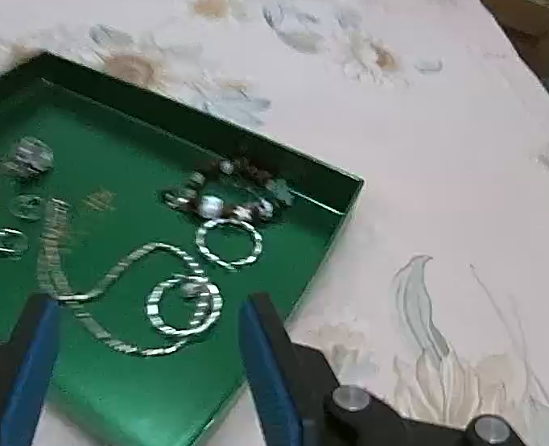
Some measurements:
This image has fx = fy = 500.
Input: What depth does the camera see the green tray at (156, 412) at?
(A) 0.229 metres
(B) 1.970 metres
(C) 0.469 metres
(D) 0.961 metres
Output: A
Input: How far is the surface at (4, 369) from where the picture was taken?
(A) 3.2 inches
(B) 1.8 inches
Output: A
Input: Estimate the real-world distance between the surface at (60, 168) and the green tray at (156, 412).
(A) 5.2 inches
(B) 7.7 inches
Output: B
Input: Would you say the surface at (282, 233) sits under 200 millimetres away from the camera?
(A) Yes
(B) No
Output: B
